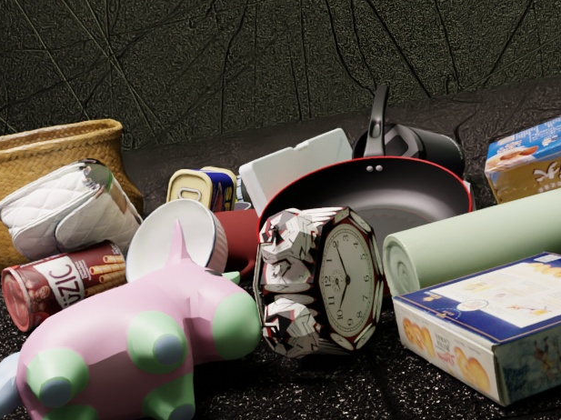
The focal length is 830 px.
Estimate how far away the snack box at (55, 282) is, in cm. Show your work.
Endpoints: (4, 302), (125, 270)
Physical span ~ 13.9 cm
Span in the image = sqrt((125 - 4)**2 + (302 - 270)**2) = 125 px
Depth = focal length * physical span / span in the image = 830 * 13.9 / 125 = 92.3 cm
